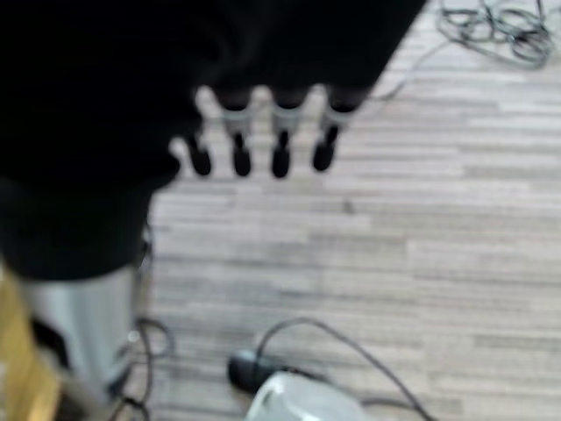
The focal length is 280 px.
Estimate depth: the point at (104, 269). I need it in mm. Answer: about 159 millimeters
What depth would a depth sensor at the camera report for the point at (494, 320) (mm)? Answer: about 532 millimeters
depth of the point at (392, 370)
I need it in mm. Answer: about 509 millimeters
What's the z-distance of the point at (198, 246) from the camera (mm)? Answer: about 648 millimeters
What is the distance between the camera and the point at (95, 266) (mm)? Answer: about 155 millimeters
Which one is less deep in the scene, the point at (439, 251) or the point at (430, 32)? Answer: the point at (439, 251)
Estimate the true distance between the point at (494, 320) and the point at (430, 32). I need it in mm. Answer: about 903 millimeters
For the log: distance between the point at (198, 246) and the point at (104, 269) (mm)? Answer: about 495 millimeters
